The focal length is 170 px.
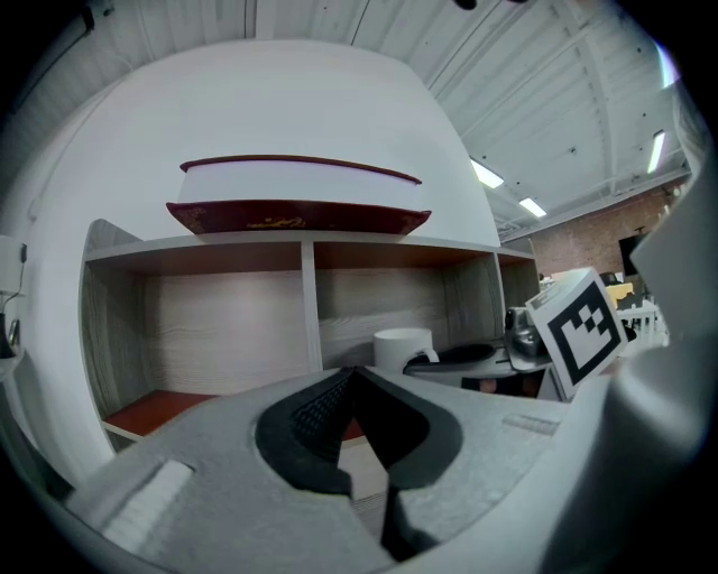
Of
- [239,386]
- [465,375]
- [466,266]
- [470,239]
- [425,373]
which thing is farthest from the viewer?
[470,239]

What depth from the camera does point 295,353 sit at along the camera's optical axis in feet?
0.834

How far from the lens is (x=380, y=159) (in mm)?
366

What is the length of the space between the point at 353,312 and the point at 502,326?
0.264 meters

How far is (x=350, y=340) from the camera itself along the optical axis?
286 mm

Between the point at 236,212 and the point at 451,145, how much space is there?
78.3 centimetres

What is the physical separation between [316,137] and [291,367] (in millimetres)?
491

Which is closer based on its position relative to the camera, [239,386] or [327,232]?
[327,232]

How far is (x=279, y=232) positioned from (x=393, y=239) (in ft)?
0.387

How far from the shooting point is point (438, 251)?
0.755 ft

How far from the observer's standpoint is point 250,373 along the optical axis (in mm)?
227

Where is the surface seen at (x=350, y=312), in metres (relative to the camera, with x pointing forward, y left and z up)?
(0.293, 0.012, -0.048)

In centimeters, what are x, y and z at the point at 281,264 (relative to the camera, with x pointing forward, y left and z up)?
(22.2, 10.5, 2.9)

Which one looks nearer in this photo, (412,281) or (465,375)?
(465,375)

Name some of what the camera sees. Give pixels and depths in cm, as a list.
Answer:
- cup (403, 345): 19.3 cm

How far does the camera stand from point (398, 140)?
0.403m

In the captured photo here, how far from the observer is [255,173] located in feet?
0.339

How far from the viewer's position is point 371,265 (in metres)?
0.290
